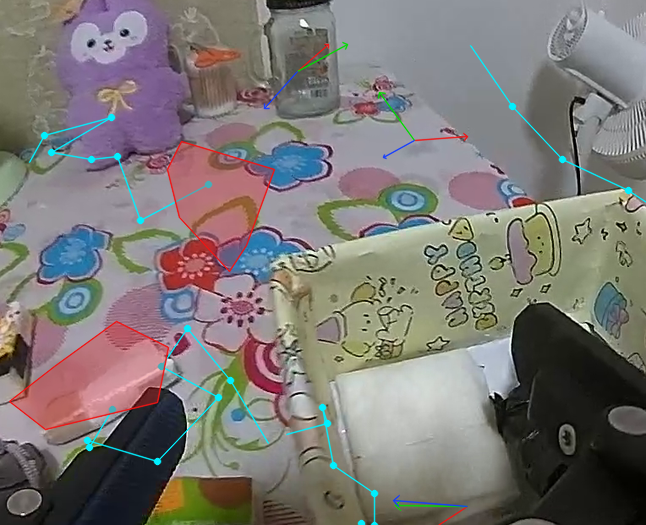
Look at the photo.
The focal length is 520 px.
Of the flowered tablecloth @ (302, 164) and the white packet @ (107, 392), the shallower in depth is the white packet.
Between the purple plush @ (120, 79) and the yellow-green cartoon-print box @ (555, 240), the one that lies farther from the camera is the purple plush.
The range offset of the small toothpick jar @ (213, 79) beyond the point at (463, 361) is 31.6 cm.
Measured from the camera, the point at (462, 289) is 25.7 cm away.
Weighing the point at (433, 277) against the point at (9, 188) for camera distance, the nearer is the point at (433, 277).
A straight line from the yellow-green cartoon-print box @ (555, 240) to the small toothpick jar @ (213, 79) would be 45.5 cm long.
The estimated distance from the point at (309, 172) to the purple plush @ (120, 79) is 23.4 cm.
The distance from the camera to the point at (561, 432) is 7.6 cm.
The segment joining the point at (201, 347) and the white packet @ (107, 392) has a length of 7.0 cm.
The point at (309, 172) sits 47.8 cm from the camera.
